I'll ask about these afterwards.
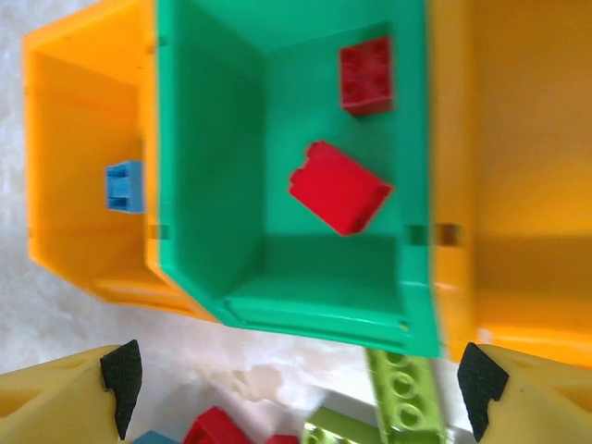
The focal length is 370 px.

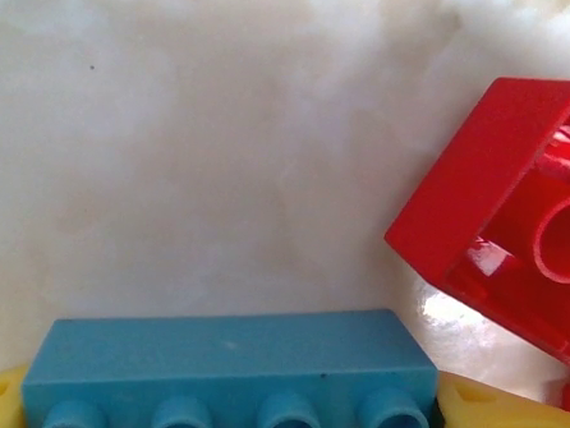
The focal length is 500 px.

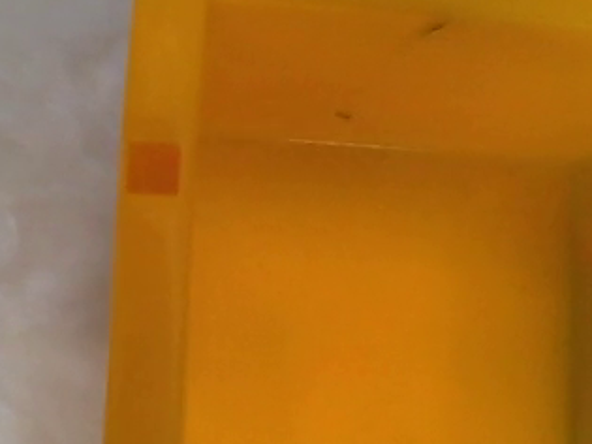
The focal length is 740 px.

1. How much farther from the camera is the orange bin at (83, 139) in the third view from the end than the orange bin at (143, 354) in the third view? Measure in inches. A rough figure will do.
6 inches
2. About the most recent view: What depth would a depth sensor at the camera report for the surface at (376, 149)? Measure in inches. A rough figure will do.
7 inches
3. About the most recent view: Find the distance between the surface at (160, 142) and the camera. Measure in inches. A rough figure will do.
4 inches
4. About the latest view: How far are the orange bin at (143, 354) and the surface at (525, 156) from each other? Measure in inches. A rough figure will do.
5 inches
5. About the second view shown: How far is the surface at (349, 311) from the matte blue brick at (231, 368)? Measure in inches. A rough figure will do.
1 inch
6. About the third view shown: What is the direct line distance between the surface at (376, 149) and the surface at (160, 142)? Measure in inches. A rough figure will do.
4 inches
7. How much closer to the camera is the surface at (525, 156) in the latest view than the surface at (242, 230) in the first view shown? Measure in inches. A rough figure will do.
1 inch
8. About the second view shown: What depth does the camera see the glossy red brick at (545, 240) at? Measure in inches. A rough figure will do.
3 inches
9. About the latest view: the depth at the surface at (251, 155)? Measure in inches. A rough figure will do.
7 inches
